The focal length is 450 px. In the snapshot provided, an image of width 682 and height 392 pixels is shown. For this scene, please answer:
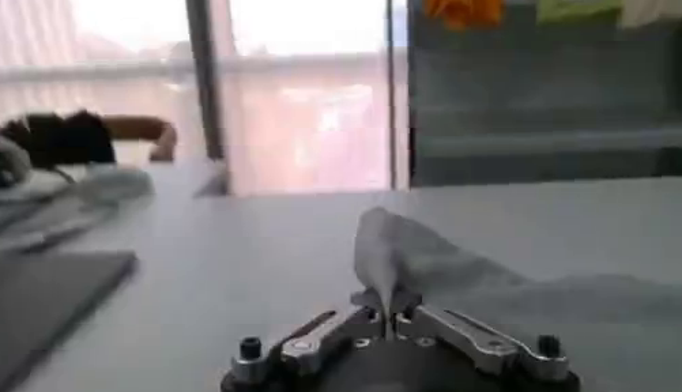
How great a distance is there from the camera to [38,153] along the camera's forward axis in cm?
147.1

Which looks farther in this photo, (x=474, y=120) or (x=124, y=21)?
(x=124, y=21)

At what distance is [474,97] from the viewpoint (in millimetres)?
1457

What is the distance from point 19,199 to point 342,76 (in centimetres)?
120.6

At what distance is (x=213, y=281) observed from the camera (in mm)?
408

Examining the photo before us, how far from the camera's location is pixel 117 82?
1.770m

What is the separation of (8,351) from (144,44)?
5.400 feet

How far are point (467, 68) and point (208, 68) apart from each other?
0.950 m

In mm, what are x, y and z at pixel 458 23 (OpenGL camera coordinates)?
(278, 408, -1044)

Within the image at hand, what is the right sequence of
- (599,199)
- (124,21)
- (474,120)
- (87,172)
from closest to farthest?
(599,199), (87,172), (474,120), (124,21)

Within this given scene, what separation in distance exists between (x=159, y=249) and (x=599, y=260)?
1.418 feet

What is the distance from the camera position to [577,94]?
4.732 feet

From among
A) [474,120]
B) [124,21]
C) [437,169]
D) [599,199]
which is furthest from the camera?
[124,21]

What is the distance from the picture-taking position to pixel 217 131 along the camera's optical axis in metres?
1.772

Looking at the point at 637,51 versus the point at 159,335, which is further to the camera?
the point at 637,51

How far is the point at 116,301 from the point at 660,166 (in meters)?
1.682

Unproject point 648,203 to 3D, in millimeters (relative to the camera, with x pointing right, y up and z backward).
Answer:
(369, -9, -522)

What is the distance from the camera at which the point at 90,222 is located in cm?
55.9

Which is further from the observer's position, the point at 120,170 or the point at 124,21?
the point at 124,21

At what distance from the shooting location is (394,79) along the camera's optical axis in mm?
1466

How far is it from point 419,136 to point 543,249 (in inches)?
31.25

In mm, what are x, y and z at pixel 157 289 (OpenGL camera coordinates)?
(-161, -82, -401)

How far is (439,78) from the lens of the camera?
4.735ft
